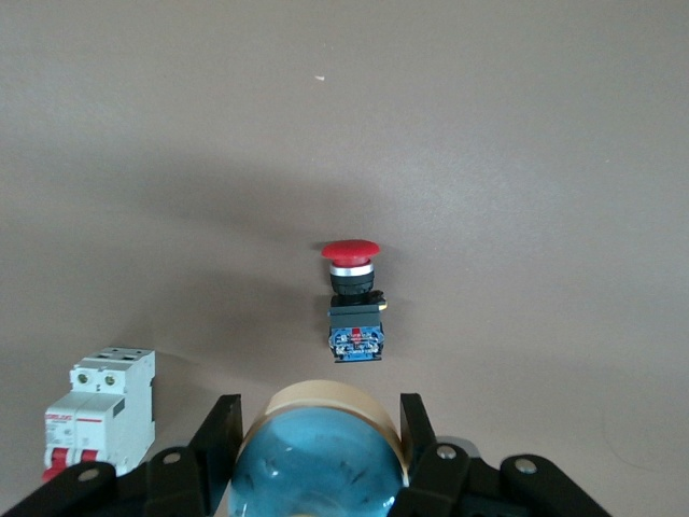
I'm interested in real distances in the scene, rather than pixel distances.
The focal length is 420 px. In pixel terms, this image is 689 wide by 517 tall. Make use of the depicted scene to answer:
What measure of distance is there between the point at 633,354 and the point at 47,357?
1.418 ft

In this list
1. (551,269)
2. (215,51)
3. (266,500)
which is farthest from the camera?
(551,269)

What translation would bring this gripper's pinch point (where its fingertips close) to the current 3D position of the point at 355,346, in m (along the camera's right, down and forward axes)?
(0.017, -0.003, 0.111)

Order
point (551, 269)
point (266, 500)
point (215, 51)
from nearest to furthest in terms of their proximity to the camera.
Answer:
point (266, 500) < point (215, 51) < point (551, 269)

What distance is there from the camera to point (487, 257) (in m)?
0.293

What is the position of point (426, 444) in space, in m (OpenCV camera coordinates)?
(0.023, 0.053, 0.119)

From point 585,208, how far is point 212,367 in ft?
0.950

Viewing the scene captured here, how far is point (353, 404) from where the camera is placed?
0.142 metres

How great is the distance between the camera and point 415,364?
12.01 inches

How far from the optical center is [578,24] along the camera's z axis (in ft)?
0.886

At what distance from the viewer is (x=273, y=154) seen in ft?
0.931

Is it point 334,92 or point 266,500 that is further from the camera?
point 334,92

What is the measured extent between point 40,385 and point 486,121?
0.375 meters

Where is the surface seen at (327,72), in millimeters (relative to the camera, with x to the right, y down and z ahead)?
(-13, -124, 276)

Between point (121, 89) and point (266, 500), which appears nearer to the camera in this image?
point (266, 500)

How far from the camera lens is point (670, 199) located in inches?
11.27

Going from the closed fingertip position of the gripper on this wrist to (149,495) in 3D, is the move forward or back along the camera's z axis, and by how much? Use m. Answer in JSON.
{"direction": "back", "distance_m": 0.070}

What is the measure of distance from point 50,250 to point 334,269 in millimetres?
205

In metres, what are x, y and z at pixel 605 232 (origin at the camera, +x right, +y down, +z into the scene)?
(0.181, -0.020, 0.290)

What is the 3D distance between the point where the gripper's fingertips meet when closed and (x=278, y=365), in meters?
0.149

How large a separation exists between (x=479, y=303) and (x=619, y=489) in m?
0.188

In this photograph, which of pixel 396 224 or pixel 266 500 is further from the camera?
pixel 396 224

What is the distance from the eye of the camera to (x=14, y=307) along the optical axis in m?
0.300

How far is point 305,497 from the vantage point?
0.389 ft

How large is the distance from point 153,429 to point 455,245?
0.263 metres

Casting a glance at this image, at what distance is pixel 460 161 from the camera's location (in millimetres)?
283

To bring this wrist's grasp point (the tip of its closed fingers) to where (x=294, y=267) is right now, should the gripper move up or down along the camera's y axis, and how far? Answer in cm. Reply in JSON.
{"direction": "up", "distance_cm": 5.5}
